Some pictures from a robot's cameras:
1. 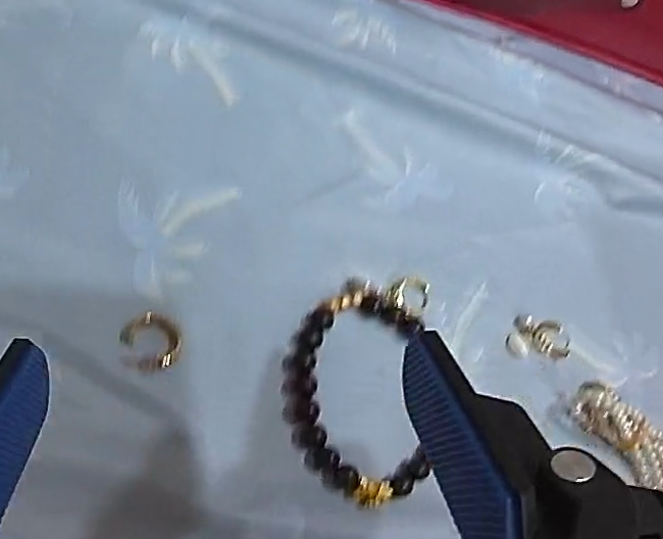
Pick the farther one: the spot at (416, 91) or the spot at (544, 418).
The spot at (416, 91), it's more distant.

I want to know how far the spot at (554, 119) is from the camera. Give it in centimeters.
It's 29.1 cm away.

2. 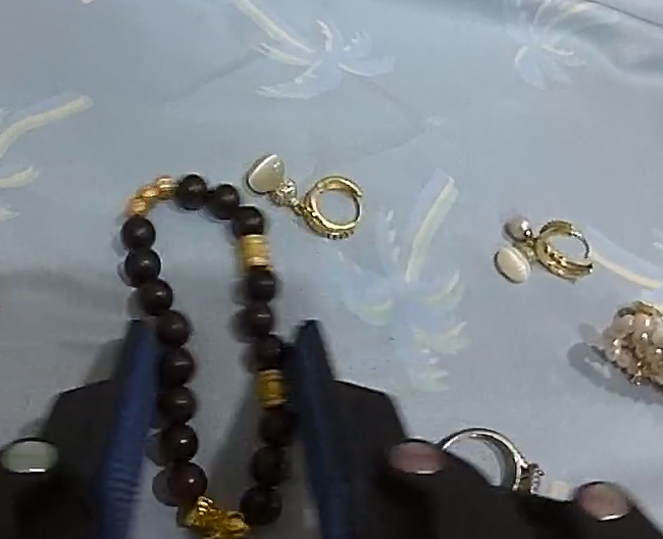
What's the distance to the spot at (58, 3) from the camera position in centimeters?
That's 16.8 cm.

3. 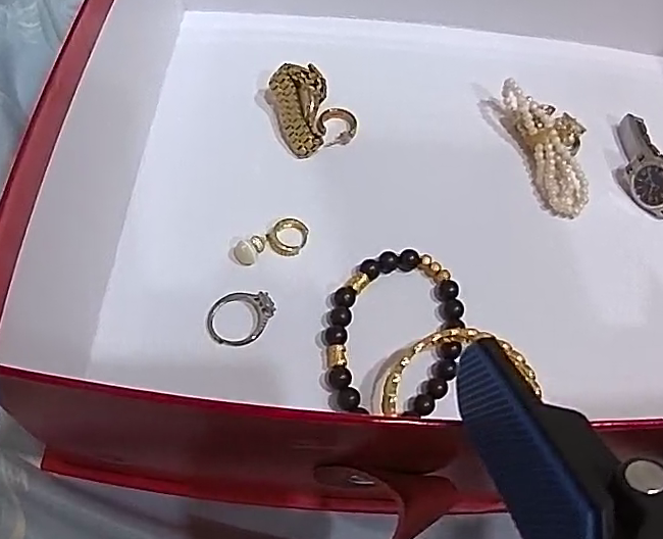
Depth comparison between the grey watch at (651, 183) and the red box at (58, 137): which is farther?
That would be the grey watch.

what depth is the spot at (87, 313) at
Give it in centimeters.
20.4 cm, roughly.

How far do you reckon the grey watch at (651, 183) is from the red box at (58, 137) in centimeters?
I'd say 24.9 cm.

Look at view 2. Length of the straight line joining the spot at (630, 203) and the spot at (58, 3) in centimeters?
I get 18.4 cm.

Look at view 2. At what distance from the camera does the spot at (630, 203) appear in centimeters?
Roughly 17.0 cm from the viewpoint.

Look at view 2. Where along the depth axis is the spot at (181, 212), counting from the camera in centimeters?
Roughly 14.3 cm from the viewpoint.

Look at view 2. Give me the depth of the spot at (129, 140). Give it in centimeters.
Around 15.0 cm.

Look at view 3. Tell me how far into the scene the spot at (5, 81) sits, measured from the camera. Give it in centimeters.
Somewhere near 25.7 cm.

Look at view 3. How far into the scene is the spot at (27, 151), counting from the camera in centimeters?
Around 14.8 cm.

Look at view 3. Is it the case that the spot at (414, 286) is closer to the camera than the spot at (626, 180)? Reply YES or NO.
YES.

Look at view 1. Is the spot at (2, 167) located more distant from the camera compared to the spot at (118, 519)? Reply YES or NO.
YES.

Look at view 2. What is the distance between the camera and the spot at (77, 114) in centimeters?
Estimated at 15.0 cm.

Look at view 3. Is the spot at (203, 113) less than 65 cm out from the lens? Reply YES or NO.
YES.

